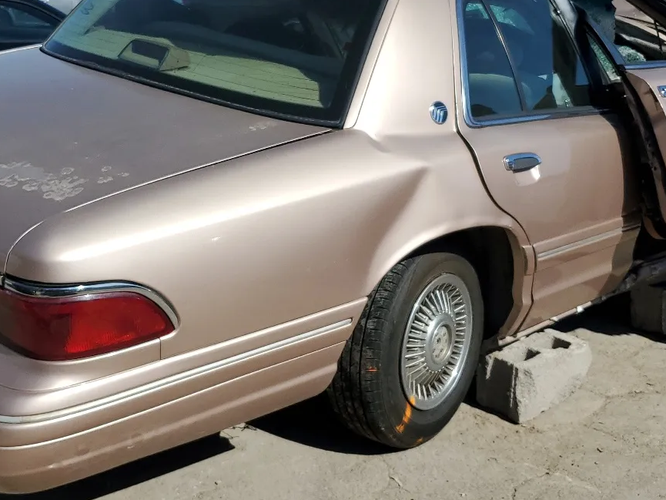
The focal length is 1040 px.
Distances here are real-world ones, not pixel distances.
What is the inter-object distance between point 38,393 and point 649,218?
2794 mm

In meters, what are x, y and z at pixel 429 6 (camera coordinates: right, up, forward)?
(0.33, 0.85, 3.61)

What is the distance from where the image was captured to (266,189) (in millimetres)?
2924

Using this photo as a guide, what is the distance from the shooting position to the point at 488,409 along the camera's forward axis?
423 cm

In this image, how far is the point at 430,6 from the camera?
11.9 ft

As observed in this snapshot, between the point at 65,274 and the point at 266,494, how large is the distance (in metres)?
1.26

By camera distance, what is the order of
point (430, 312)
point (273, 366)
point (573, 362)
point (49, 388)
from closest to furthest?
point (49, 388) → point (273, 366) → point (430, 312) → point (573, 362)

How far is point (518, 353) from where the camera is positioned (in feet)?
13.9

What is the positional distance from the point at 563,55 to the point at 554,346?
120 centimetres

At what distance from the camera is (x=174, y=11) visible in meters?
3.87

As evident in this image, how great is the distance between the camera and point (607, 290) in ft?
14.4

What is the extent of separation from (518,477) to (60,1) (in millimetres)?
16052

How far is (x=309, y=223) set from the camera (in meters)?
3.00

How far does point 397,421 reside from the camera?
356cm

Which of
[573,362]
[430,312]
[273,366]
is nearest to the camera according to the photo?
[273,366]

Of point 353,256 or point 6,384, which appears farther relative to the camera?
point 353,256

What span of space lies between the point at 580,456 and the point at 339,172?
156 cm

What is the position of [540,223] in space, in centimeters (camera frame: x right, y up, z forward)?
(75, 10, 380)

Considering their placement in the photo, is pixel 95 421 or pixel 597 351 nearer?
pixel 95 421

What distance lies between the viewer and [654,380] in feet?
15.3

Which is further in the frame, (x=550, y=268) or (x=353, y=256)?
(x=550, y=268)

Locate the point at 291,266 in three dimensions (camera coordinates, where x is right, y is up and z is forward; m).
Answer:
(-0.12, -0.05, 2.98)

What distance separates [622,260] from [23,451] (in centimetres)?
269
